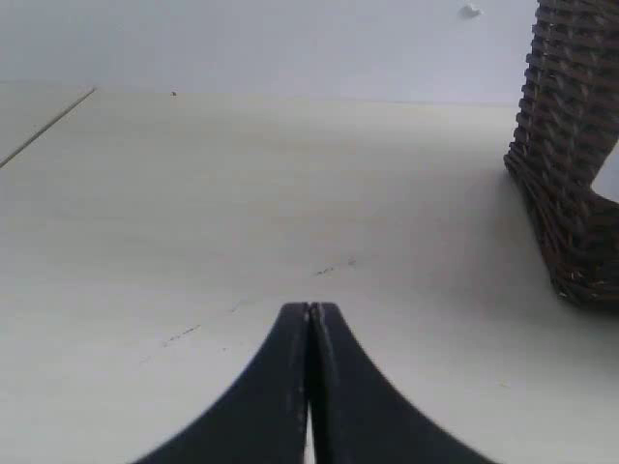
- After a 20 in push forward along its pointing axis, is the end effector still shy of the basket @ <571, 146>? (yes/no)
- no
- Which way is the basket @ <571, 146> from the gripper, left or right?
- right
